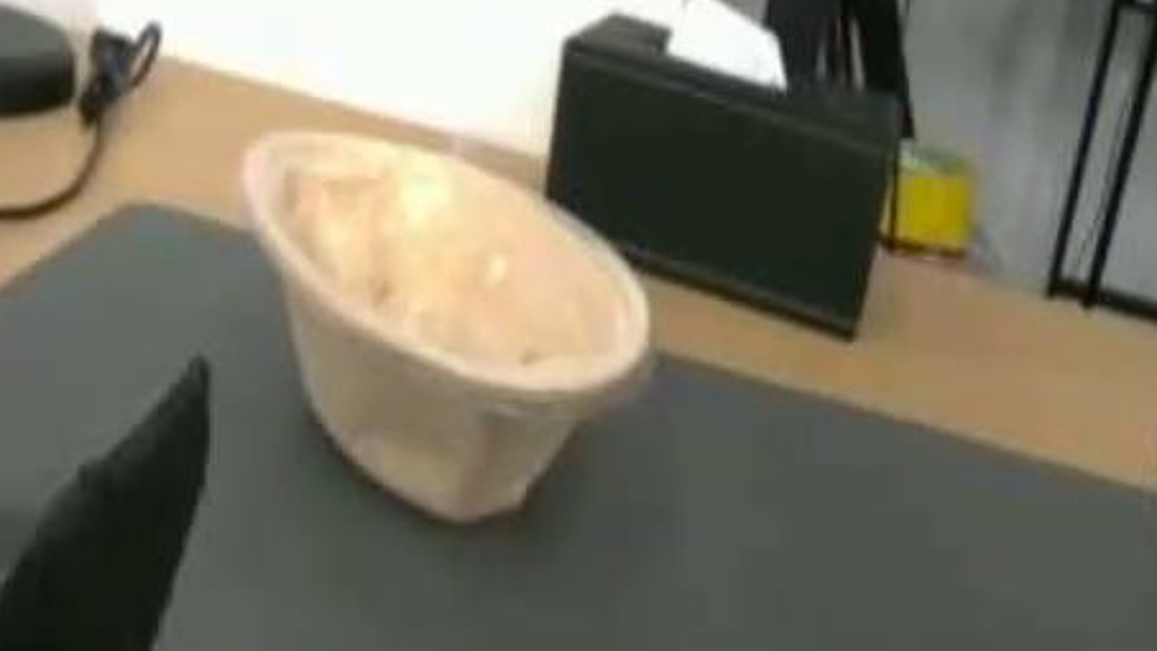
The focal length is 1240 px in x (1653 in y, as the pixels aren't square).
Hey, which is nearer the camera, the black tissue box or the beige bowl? the beige bowl
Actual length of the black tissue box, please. 195 millimetres
